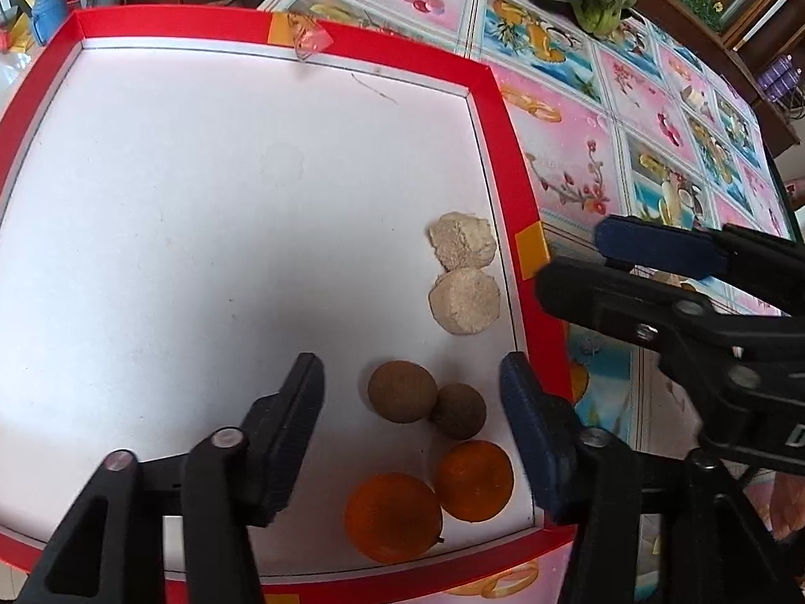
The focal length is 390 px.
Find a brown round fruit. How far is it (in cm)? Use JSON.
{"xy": [403, 391], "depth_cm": 13.4}
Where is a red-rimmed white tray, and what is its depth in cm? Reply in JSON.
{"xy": [190, 206], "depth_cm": 14.7}
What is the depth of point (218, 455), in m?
0.067
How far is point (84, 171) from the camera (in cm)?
13.1
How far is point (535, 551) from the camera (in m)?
0.119
